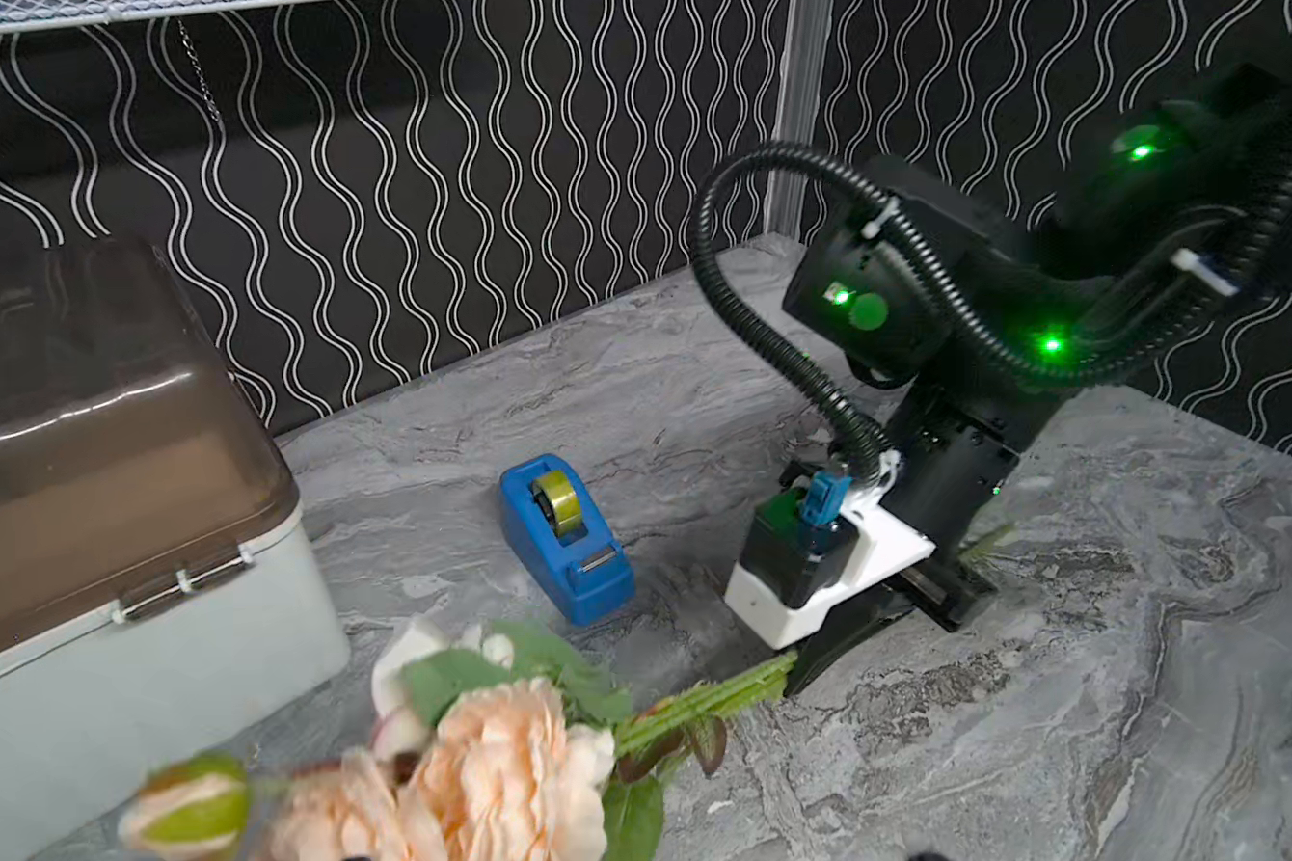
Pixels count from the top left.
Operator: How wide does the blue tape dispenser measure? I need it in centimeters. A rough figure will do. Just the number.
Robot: 6
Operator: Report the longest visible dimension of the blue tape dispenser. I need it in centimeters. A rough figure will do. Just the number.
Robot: 12
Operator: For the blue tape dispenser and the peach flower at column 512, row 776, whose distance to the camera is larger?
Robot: blue tape dispenser
